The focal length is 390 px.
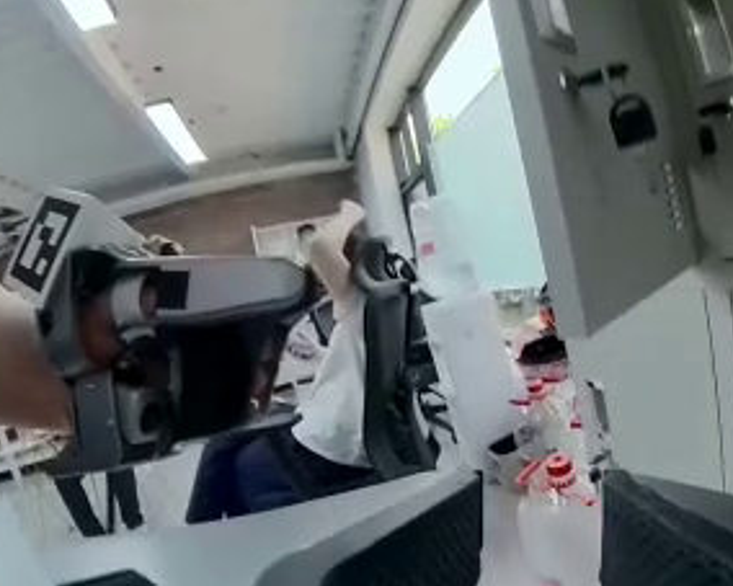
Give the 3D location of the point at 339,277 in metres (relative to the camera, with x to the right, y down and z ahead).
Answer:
(-0.079, -0.045, 1.201)

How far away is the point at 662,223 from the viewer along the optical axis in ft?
0.812

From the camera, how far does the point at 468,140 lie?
245.8 cm

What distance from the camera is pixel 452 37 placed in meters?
2.358

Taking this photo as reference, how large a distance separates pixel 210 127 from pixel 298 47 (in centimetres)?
155.0

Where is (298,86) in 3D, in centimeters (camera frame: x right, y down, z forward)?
(-72.8, -185.6, 358.1)

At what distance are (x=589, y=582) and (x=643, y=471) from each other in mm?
454

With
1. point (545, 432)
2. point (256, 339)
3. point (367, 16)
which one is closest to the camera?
point (256, 339)

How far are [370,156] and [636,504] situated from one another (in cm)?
438.9

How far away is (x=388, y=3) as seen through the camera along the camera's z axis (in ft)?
7.347

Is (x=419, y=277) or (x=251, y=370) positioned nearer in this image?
(x=251, y=370)

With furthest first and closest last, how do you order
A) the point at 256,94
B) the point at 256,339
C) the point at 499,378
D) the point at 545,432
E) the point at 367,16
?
the point at 256,94
the point at 367,16
the point at 499,378
the point at 545,432
the point at 256,339

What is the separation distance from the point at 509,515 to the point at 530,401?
0.508 meters

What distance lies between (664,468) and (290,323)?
505 millimetres

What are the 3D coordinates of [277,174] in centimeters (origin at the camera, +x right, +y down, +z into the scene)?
(-111.6, -139.8, 492.6)

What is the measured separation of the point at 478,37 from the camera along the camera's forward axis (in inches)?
80.50

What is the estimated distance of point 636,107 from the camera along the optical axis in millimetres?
221

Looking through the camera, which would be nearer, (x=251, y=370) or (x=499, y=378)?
(x=251, y=370)

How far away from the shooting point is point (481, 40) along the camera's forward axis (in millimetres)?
2020

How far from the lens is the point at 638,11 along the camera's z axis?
0.900 feet

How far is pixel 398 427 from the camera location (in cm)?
126.5

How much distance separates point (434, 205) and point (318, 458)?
3.650 feet
